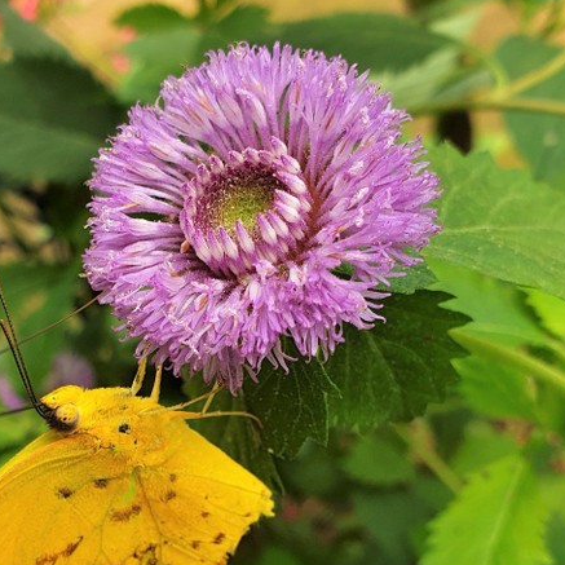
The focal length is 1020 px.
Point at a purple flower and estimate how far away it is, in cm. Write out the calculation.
Location: (256, 212)
Edge pixels: (117, 313), (396, 109)
Apparent size = √((396 − 117)² + (313 − 109)²) = 346 px
True size ≈ 4.6 cm
Distance = focal length × true size ÷ apparent size = 1020 × 4.6 ÷ 346 = 13.6 cm
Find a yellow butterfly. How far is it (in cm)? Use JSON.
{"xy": [78, 544], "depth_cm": 13.5}
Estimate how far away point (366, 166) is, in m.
0.130
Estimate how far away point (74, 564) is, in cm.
13.5
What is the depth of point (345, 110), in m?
0.133
